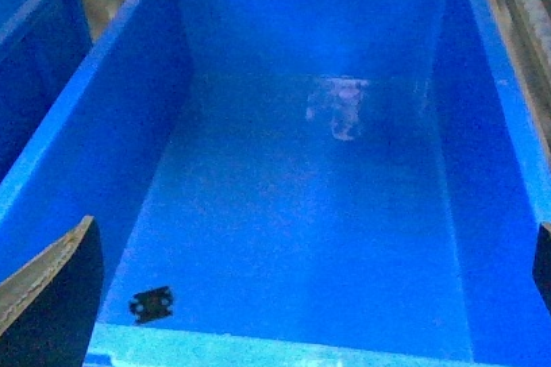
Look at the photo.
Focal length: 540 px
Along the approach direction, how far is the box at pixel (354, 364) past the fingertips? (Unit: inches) 3.2 inches
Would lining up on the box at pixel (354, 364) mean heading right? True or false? True
